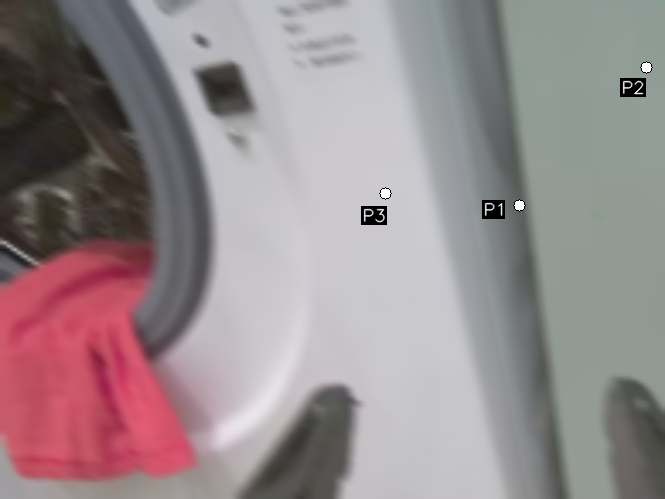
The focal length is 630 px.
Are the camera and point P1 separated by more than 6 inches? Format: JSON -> {"value": true}
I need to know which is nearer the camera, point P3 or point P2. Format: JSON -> {"value": "point P2"}
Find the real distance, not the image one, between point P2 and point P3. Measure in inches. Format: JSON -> {"value_in": 4.9}
